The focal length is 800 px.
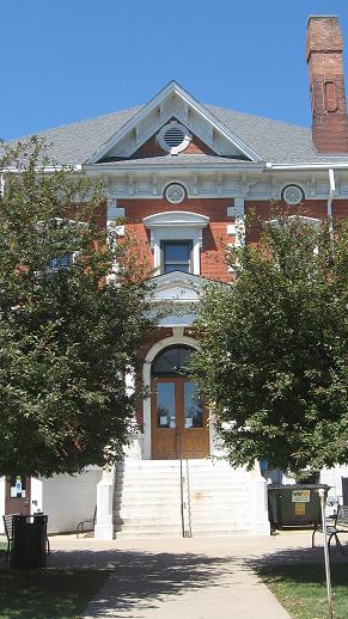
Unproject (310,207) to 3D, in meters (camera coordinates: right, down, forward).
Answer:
(3.84, -2.88, 22.48)

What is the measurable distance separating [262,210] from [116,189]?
4.12m

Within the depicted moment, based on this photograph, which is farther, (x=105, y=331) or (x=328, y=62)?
(x=328, y=62)

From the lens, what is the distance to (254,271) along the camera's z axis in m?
11.3

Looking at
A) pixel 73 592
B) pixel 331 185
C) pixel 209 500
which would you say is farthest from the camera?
pixel 331 185

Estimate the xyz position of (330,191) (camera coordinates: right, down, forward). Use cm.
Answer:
(438, -330, 2229)

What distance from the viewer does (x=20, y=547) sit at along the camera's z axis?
1380cm

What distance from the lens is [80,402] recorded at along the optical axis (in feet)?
36.6

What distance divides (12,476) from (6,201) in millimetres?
4037

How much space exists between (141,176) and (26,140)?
5435 millimetres

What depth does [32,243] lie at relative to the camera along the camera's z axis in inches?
444

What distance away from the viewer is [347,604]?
31.7ft

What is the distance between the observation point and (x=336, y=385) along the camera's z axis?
10538 mm

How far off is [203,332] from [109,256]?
1.82 m

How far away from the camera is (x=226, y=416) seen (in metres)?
11.8

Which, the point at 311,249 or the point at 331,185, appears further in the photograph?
the point at 331,185

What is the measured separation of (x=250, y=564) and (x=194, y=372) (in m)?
3.72

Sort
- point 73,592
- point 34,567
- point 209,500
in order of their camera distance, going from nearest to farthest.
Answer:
point 73,592 < point 34,567 < point 209,500

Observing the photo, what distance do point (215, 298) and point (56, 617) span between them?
193 inches

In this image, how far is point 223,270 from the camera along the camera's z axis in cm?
2208

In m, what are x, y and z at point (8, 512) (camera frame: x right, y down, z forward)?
(-4.37, 5.37, 21.35)

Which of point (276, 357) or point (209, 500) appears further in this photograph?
point (209, 500)

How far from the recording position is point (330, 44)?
83.6ft
